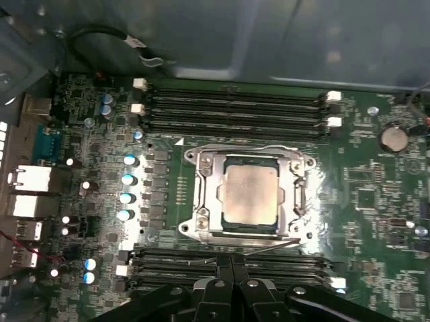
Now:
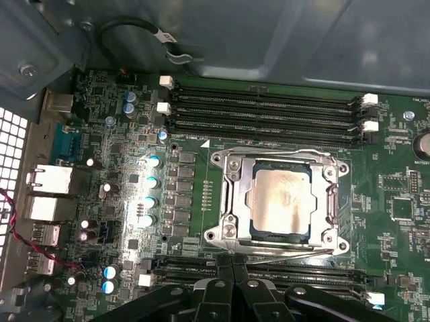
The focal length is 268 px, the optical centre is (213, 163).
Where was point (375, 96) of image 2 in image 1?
[339, 93]
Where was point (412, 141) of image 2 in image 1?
[377, 135]
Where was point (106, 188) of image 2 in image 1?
[85, 186]
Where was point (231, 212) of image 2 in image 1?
[204, 206]
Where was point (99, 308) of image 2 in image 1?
[82, 298]
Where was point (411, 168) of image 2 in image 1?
[375, 160]
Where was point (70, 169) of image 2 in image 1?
[49, 169]
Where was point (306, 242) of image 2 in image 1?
[275, 232]
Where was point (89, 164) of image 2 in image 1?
[68, 163]
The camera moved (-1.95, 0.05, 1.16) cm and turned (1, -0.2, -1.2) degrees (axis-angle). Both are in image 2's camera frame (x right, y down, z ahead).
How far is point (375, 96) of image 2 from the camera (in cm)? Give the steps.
Match in image 1: (339, 93)
Lens distortion: small
With the camera's turn undone = (339, 93) rotated by (-1, 0.2, 1.2) degrees = (341, 101)
Disparity in x = 341 - 375 = -34 px
Pixels from centre = 341 - 213 = 128 px
Depth = (focal length * move right - pixels from centre * move ahead) / disparity = (268 * (-1.95) - 128 * 1.16) / (-34) = (-522.6 - 148.48) / (-34) = -671.08 / (-34) = 19.7 cm
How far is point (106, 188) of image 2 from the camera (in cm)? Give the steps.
Match in image 1: (85, 186)
Lens distortion: small
With the camera's turn undone = (85, 186) rotated by (-1, 0.2, 1.2) degrees = (85, 188)
Disparity in x = 85 - 106 = -21 px
Pixels from centre = 85 - 213 = -128 px
Depth = (focal length * move right - pixels from centre * move ahead) / disparity = (268 * (-1.95) - (-128) * 1.16) / (-21) = (-522.6 - (-148.48)) / (-21) = -374.12 / (-21) = 17.8 cm
